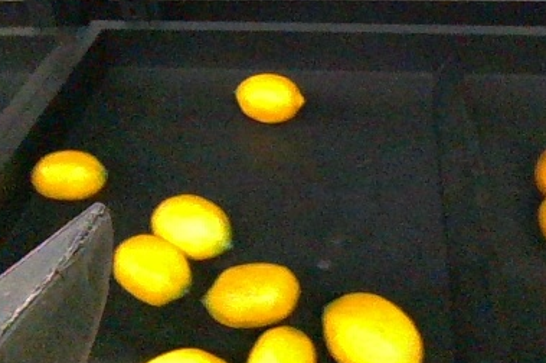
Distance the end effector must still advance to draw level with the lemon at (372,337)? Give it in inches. 9.0
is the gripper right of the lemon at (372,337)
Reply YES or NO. NO
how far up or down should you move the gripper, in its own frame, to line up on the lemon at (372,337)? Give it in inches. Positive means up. -12.9
